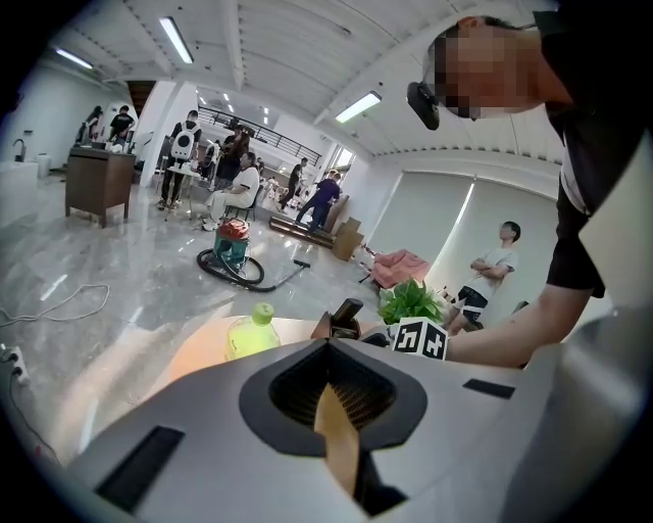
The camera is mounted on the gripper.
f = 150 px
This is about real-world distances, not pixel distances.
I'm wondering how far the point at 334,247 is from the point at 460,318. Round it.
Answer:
Approx. 3.0 m.
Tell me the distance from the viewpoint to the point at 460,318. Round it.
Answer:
Approx. 1.1 m.
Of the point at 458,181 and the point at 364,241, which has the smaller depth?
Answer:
The point at 458,181.
